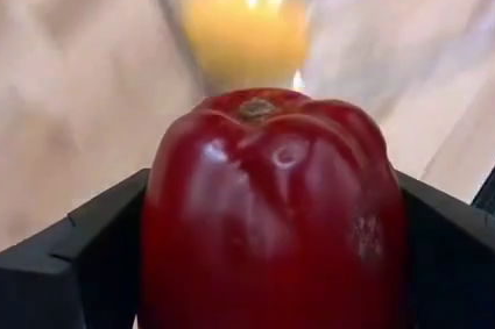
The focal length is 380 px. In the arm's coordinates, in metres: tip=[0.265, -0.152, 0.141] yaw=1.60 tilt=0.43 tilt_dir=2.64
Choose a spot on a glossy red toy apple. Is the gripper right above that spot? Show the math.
Glossy red toy apple: at (273, 215)
Where the gripper would land: (267, 188)
Gap right in the image ~ -0.012 m
Gap up in the image ~ 0.002 m
Image right, in the arm's axes = (cos(yaw), sin(yaw)) = (cos(1.60), sin(1.60)) = (-0.029, 1.000)
Image up, in the arm's axes = (-sin(yaw), cos(yaw)) = (-1.000, -0.029)
Move = gap right * image right + gap up * image up = -0.012 * (-0.029, 1.000) + 0.002 * (-1.000, -0.029) = (-0.002, -0.012) m
Goal = tip + move = (0.265, -0.152) + (-0.002, -0.012) = (0.263, -0.164) m
Length of the move = sqrt((-0.002)**2 + (-0.012)**2) = 0.012 m
Lined up (within 0.02 m)? 0.012 < 0.02, so yes
